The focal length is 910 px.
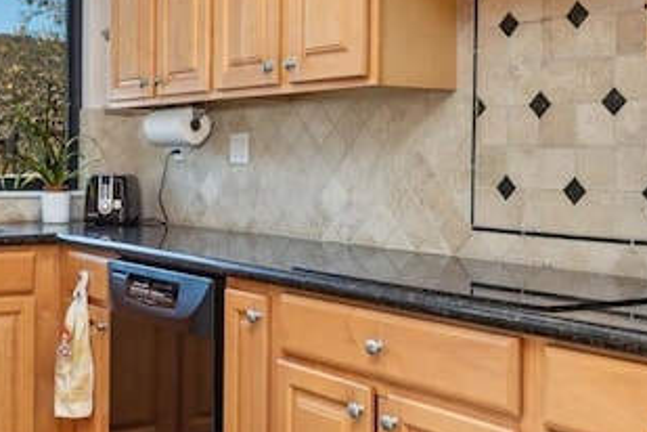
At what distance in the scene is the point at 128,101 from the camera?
133 inches

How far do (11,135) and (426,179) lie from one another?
1968 mm

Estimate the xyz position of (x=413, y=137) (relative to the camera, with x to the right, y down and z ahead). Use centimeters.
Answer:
(25, -23, 269)

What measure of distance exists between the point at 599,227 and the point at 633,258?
11cm

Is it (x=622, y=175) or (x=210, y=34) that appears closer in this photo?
(x=622, y=175)

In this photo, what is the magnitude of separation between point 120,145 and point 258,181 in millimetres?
957

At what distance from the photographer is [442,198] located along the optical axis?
8.58 feet

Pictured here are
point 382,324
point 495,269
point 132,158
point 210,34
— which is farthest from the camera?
point 132,158

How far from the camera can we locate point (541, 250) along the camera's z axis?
7.81 ft

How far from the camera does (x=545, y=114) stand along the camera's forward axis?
2.37 meters

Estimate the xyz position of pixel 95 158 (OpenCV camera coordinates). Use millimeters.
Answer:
(-996, -251, 3884)

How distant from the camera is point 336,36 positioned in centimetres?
248

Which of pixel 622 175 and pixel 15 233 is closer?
pixel 622 175

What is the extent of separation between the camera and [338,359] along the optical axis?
2.06 m

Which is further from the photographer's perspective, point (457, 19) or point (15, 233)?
point (15, 233)

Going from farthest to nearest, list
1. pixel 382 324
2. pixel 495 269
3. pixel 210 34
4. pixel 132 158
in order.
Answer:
pixel 132 158 > pixel 210 34 > pixel 495 269 > pixel 382 324

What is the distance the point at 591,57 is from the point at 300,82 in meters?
0.78

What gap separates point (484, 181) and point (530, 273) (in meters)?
0.36

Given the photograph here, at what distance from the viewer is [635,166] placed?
2197 mm

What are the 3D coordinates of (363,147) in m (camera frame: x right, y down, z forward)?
(0.12, -0.21, 2.84)

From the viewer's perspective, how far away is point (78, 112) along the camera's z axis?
3.90 metres

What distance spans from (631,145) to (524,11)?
454 millimetres

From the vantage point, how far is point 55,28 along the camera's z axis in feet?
12.7
